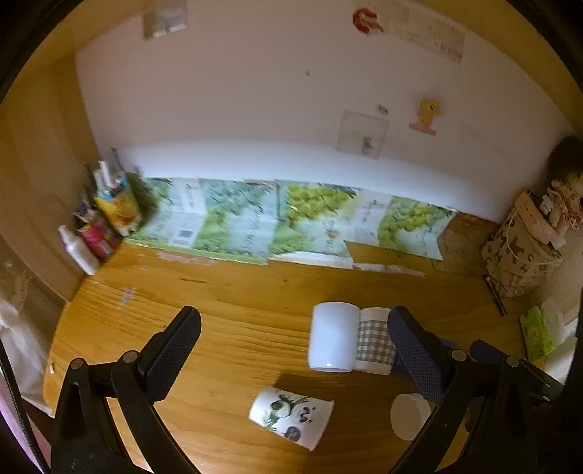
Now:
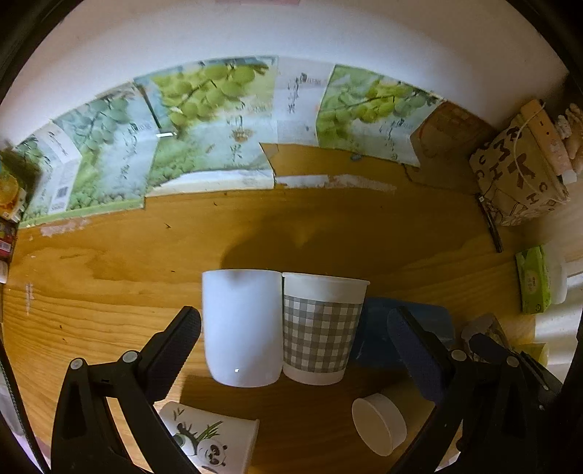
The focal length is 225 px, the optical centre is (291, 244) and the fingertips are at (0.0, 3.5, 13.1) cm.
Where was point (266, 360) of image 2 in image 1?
[347, 358]
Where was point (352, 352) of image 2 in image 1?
[394, 361]
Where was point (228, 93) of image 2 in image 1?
[329, 205]
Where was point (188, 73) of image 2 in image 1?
[310, 187]
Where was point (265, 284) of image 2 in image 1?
[351, 313]
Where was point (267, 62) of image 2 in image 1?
[356, 191]
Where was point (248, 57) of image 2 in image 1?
[346, 187]
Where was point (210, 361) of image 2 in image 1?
[310, 358]
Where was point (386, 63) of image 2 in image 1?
[422, 193]
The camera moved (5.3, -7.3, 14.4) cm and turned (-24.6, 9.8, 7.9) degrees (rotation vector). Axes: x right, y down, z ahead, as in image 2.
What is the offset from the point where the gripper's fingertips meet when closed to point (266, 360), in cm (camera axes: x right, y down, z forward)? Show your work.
In image 1: (347, 358)
Lens distortion: significant, but it mostly cancels in the depth
With the camera's turn undone = (347, 358) rotated by (24.6, -9.8, -7.9) degrees = (310, 247)
Disparity in y = 247 - 360 = -113 px
Pixels from centre = 247 - 244 = 3 px
Depth = (focal length × move down - pixels from centre × move ahead) / disparity = (225 × (-7.3) - 3 × 14.4) / (-113) = (-1642.5 - 43.2) / (-113) = -1685.7 / (-113) = 14.9 cm
Right of the camera ≈ -1.9 cm
Down from the camera ≈ 8.6 cm
Offset = (right, down, depth) - fingertips = (-1.9, 8.6, 14.9) - (0.0, 3.5, 13.1) = (-1.9, 5.1, 1.8) cm
Between the fingers? no
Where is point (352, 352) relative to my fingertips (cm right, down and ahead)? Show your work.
In image 1: (394, 361)
Lens distortion: too large to triangulate
Depth by eye ≈ 15.8 cm
Right of the camera ≈ 4.8 cm
Down from the camera ≈ 8.6 cm
Offset = (right, down, depth) - fingertips = (4.8, 8.6, 15.8) - (0.0, 3.5, 13.1) = (4.8, 5.1, 2.7) cm
Between the fingers? no
